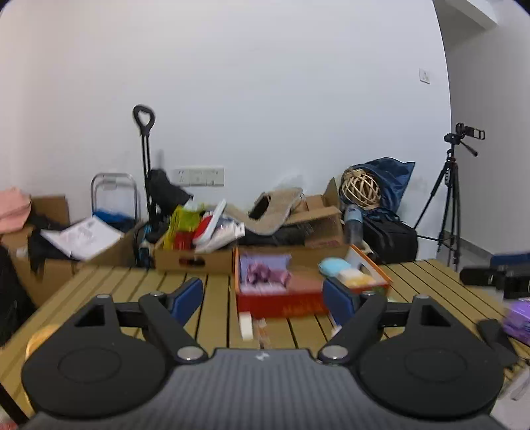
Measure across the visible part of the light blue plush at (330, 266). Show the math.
True size ~ 7.4 cm
Edge pixels: (320, 272), (345, 260)
Size in the image = sqrt((345 - 320)**2 + (272 - 260)**2) = 28 px
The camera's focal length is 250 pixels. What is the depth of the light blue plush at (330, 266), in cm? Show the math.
Distance from the camera = focal length * true size / size in the image = 250 * 7.4 / 28 = 66.1 cm
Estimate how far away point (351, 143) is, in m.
1.180
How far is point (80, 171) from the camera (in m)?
1.107
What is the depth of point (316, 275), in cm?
65.0
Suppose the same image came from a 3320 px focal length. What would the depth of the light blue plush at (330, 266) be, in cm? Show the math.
Distance from the camera = focal length * true size / size in the image = 3320 * 7.4 / 28 = 877.4 cm
